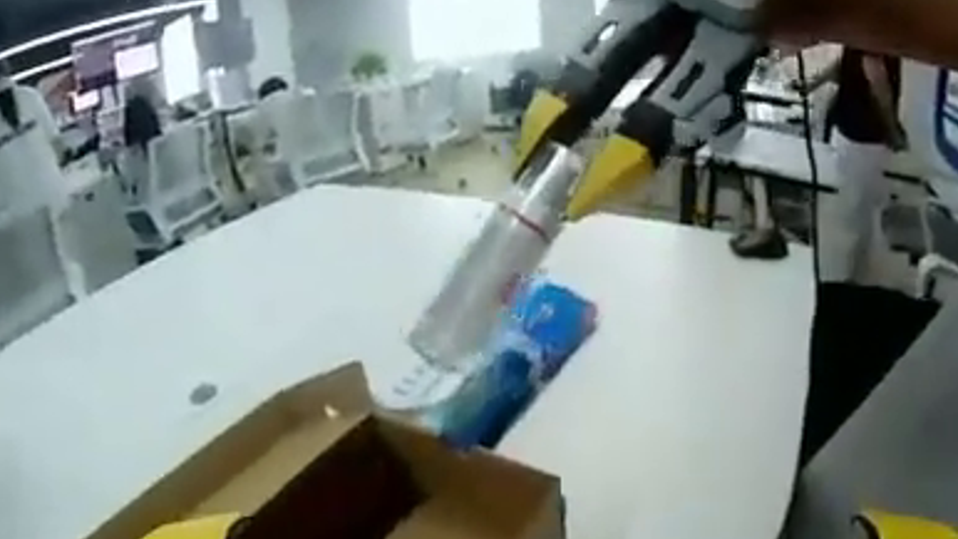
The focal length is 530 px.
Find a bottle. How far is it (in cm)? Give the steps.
Pixel: (452, 331)
Endpoints: (432, 364), (572, 153)
Size in pixels = √((572 - 432)² + (364 - 153)²) = 253 px
True size ≈ 12.0 cm
Depth = focal length × true size / size in pixels = 530 × 12.0 / 253 = 25.1 cm
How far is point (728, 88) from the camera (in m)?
0.230
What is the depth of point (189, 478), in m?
0.357
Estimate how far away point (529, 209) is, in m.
0.239
